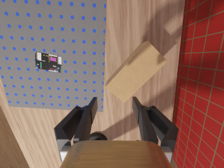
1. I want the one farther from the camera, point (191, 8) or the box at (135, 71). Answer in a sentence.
Between point (191, 8) and the box at (135, 71), the more distant from the lens is point (191, 8).
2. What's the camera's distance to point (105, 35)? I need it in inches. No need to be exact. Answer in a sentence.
The estimated depth of point (105, 35) from the camera is 11 inches.
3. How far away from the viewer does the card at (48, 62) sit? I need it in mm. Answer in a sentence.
From the lens, the card at (48, 62) is about 311 millimetres away.
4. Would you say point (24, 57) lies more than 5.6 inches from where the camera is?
Yes
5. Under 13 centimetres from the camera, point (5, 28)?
No
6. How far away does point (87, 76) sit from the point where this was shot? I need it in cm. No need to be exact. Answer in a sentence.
The z-distance from the camera to point (87, 76) is 32 centimetres.
